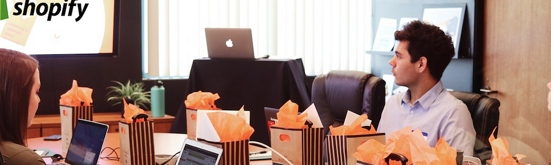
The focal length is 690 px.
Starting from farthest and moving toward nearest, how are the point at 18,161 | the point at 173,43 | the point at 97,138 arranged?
the point at 173,43
the point at 97,138
the point at 18,161

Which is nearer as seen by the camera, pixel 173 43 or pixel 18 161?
pixel 18 161

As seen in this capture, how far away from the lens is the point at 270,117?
2.78m

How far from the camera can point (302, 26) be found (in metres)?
5.51

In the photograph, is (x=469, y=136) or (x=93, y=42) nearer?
(x=469, y=136)

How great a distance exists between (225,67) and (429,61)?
66.9 inches

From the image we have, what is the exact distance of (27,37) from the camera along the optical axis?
4562 millimetres

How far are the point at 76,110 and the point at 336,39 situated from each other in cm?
318

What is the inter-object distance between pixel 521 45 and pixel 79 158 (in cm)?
293

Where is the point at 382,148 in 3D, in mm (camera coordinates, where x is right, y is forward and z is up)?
(251, 1608, -155)

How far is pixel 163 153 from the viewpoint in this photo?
2791 mm

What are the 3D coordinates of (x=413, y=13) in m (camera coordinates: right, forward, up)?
(1.03, 5.06, 0.51)

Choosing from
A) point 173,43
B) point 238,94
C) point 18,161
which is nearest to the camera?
point 18,161

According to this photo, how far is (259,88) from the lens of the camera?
4194 mm

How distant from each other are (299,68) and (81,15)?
61.7 inches

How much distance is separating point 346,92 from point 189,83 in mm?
1370

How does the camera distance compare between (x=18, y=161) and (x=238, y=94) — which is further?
(x=238, y=94)

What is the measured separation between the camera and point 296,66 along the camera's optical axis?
4.18 meters

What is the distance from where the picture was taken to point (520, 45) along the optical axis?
4.34 meters

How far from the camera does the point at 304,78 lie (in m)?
4.30

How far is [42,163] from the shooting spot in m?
1.88

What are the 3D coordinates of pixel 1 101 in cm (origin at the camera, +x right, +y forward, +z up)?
(-77, 196, -5)

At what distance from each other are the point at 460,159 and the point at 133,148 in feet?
3.74
